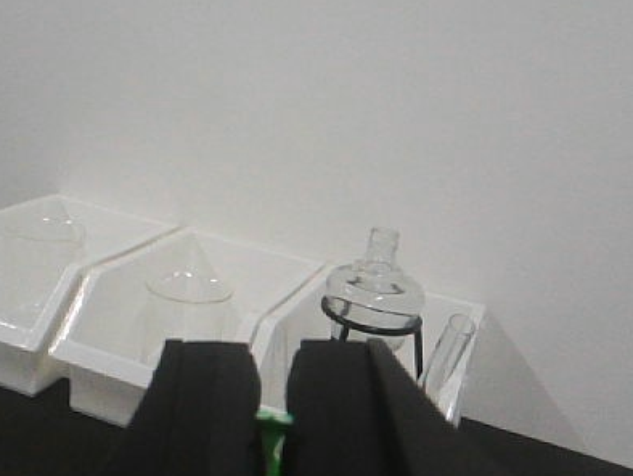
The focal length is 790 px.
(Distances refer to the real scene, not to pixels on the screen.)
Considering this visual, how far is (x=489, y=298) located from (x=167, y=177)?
346mm

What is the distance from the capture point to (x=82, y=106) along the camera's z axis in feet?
2.750

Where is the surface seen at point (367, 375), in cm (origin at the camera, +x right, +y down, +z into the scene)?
(0.6, 1.8, 10.5)

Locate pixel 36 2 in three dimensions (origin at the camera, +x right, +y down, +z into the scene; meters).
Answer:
(-0.302, -0.254, 0.830)

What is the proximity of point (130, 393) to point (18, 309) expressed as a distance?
0.595 ft

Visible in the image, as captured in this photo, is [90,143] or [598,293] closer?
[598,293]

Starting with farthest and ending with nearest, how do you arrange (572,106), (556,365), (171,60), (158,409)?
(171,60) > (556,365) > (572,106) > (158,409)

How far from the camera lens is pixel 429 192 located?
750 mm

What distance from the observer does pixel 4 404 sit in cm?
64.8

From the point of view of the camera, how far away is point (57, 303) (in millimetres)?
645

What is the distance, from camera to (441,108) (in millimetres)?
732

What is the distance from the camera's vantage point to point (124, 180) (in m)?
0.842

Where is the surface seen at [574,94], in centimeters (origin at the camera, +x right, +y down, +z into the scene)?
(22.4, -12.6, 69.9)

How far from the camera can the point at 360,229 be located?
77.7 cm

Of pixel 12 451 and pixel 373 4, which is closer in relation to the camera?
pixel 12 451

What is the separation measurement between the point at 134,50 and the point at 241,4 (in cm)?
12.9

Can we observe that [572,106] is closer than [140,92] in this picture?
Yes

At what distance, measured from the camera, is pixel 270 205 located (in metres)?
0.799

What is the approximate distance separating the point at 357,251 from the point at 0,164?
1.384 feet

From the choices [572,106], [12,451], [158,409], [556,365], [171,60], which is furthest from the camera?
[171,60]

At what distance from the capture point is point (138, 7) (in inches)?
31.37

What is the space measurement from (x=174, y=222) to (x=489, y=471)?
77.0 cm

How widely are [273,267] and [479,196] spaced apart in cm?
21.2
